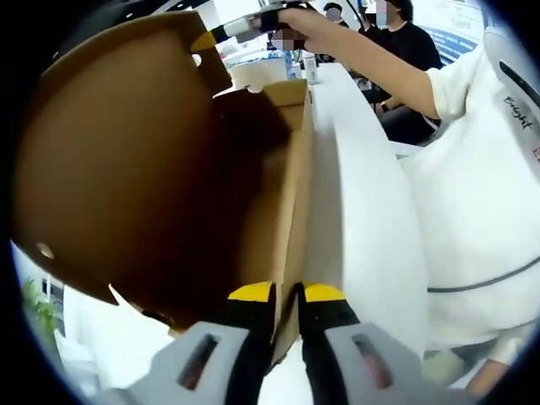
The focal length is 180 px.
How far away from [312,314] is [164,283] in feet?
0.58

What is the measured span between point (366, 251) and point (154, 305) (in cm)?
22.6

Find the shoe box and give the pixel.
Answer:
(287, 212)

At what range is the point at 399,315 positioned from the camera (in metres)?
0.12

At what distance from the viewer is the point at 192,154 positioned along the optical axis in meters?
0.20

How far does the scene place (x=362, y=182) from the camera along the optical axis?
0.21 m

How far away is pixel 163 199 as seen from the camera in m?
0.16

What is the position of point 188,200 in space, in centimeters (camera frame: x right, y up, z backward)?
(-11.9, 0.5, -20.1)

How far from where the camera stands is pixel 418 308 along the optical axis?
11.4 centimetres

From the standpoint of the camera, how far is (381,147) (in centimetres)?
23.2

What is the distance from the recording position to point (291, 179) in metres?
0.22

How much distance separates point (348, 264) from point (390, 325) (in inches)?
3.10

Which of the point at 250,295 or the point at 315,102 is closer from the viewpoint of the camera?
the point at 250,295

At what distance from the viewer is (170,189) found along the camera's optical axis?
0.564 feet

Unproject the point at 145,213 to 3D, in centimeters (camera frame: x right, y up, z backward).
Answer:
(-13.8, -0.9, -13.9)

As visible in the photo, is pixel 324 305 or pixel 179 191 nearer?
pixel 324 305

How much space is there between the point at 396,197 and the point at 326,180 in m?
0.09

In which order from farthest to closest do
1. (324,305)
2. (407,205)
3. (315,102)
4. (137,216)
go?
(315,102) → (407,205) → (137,216) → (324,305)
